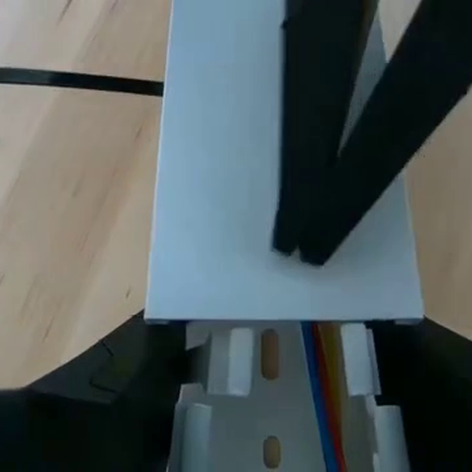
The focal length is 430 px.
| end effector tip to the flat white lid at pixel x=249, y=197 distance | 4 cm |
